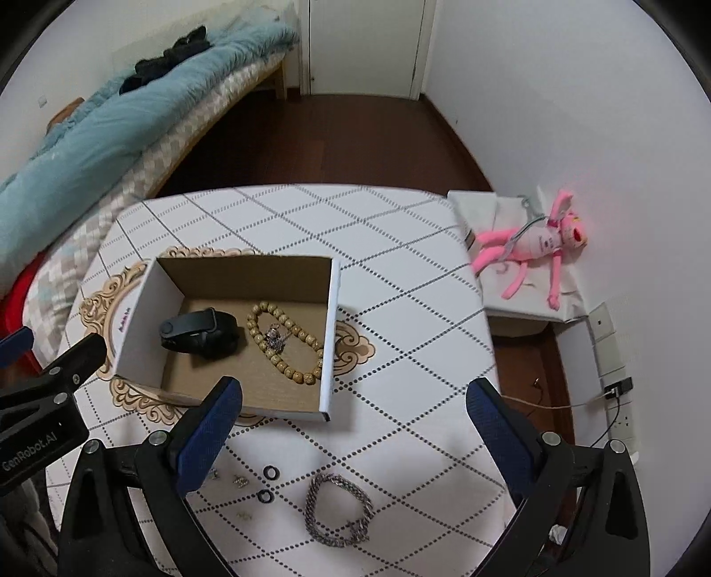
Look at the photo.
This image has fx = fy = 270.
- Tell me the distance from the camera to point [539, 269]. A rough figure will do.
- 64 cm
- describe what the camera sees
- A two-fingered gripper is over a white table with a diamond pattern, where an open box holds a black object and a beaded bracelet, with a chain bracelet and small rings nearby, and a bed, a door and a plush toy in the background.
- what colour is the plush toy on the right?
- The plush toy is pink.
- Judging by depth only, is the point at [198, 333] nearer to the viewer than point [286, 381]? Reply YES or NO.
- YES
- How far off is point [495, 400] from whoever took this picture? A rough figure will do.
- 8 cm
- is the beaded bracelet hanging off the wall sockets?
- No, the beaded bracelet is lying inside the open box on the table.
